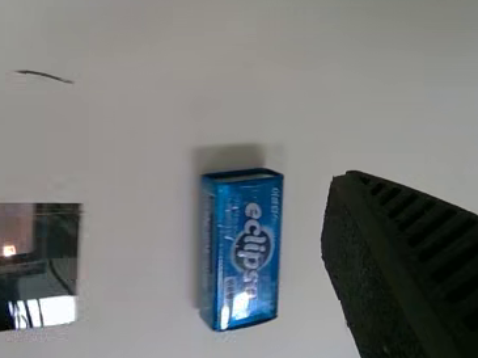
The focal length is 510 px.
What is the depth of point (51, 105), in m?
0.212
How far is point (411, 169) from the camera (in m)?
0.308
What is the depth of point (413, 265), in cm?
8.4
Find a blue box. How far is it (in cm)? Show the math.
Location: (241, 199)
Edges: (241, 171), (241, 327)
Apparent size = 327 - 171 = 156 px
Actual size ≈ 7.9 cm
Distance = focal length * actual size / apparent size = 510 * 7.9 / 156 = 25.8 cm
